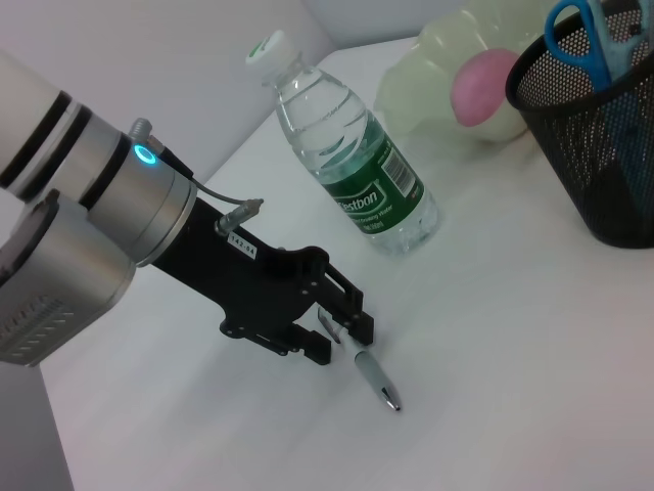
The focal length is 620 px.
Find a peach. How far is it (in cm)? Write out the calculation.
Location: (480, 83)
Edge pixels: (468, 126), (492, 49)
Apparent span = √((492 − 468)² + (126 − 49)²) = 81 px
Actual span ≈ 5.8 cm
Depth = focal length × actual span / apparent span = 620 × 5.8 / 81 = 44.4 cm
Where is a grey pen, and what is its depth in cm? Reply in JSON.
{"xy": [375, 382], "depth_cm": 38.5}
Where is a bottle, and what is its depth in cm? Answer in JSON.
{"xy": [353, 165], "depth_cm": 41.4}
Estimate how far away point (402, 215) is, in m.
0.438
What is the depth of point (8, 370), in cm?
80.1
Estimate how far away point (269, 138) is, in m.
0.846
